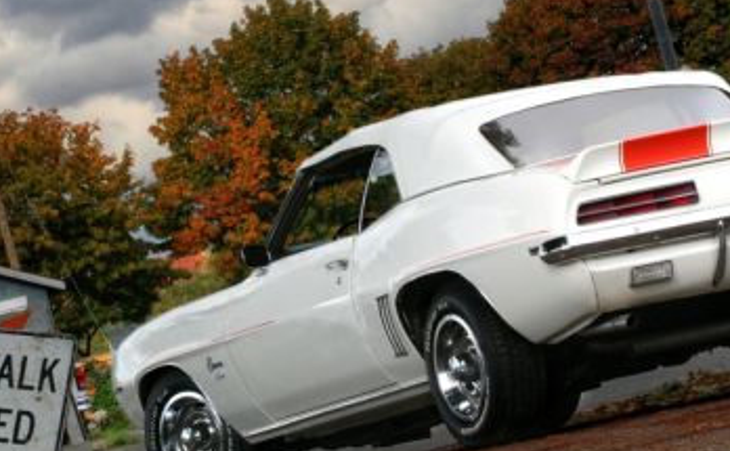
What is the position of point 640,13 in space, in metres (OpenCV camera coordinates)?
(9.75, -7.49, 62.75)

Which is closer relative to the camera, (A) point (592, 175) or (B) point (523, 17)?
(A) point (592, 175)

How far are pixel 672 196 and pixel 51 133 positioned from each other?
61524mm

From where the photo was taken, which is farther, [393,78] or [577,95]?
[393,78]

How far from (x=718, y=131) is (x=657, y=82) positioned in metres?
1.20

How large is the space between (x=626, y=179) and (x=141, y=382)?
3.76m

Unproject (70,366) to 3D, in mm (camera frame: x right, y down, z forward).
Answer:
(-1569, 749, 9531)

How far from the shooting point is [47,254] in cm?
6370

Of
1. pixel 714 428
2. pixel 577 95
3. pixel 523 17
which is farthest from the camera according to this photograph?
pixel 523 17

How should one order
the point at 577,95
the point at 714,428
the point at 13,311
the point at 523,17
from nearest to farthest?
the point at 714,428
the point at 577,95
the point at 13,311
the point at 523,17

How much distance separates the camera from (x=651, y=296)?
7.27m

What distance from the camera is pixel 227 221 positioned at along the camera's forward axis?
63.3m

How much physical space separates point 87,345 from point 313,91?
12.5m

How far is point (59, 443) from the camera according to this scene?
9481mm

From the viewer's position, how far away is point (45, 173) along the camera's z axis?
64.5 meters

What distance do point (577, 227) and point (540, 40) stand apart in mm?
56970

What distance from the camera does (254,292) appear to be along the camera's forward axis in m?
9.10

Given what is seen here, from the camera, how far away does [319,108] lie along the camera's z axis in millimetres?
65641

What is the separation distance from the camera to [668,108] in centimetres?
826

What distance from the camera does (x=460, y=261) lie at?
301 inches

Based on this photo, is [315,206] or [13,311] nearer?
[315,206]

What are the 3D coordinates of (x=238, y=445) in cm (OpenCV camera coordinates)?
(-67, 116, 942)

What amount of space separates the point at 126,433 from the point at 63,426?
59.5 ft
